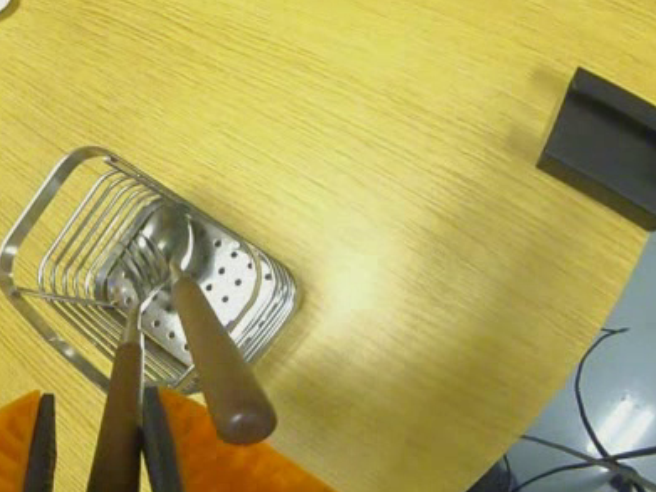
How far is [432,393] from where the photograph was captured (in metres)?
0.239

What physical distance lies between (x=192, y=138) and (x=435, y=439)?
0.217 m

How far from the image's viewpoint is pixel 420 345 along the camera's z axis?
9.63 inches

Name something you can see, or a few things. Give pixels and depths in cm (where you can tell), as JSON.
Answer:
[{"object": "wooden table", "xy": [351, 27], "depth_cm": 28.8}, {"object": "brown wooden handle", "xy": [111, 455]}, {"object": "wire cutlery holder", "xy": [56, 230]}, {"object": "like brown handle", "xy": [218, 368]}]

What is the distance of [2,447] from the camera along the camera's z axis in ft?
0.325

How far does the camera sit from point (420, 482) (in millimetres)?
228

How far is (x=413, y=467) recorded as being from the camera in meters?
0.231

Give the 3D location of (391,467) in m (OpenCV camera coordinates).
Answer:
(0.038, 0.112, 0.233)

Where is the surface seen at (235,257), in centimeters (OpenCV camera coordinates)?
(-4.4, 0.6, 26.2)

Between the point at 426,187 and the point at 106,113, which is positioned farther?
the point at 106,113

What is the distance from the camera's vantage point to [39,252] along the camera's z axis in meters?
0.289

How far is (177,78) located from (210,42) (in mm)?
33

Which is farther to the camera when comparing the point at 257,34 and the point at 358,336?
the point at 257,34

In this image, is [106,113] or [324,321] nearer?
[324,321]

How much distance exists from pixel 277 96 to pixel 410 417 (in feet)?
0.640

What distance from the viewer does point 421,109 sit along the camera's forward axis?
10.63 inches

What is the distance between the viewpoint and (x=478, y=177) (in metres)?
0.257

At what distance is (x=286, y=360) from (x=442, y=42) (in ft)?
0.651
